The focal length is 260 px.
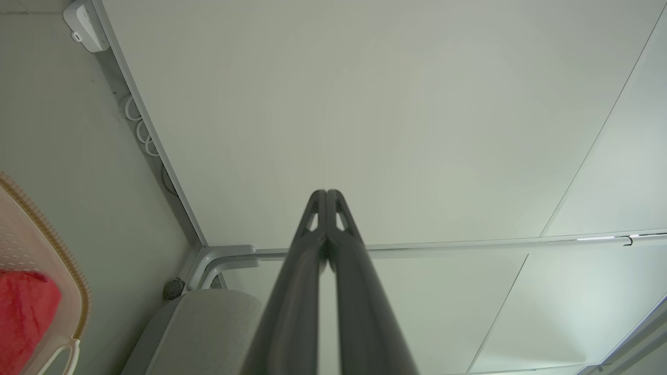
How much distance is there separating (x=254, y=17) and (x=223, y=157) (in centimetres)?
34.7

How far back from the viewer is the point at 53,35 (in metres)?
0.46

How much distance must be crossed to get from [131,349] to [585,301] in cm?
168.8

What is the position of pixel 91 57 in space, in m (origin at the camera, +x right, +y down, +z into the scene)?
(-0.539, -0.273, 0.547)

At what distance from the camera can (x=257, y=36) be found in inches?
20.71

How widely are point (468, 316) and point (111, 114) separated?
1499 mm

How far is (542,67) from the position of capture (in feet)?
1.84

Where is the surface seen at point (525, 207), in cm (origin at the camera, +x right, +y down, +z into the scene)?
(60.9, 8.8, 79.5)

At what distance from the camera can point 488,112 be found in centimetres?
62.3

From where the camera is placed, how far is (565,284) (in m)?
0.99

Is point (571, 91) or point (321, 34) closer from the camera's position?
point (321, 34)

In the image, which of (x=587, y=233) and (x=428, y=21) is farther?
(x=587, y=233)

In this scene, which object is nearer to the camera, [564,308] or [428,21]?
[428,21]

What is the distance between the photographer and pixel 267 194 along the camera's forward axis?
2.485 feet

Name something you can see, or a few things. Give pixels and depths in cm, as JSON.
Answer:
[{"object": "basket", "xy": [57, 250], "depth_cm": 32.7}]

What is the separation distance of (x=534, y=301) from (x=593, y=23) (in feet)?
3.49

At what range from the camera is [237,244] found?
88.3cm

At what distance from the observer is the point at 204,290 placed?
69.1 centimetres
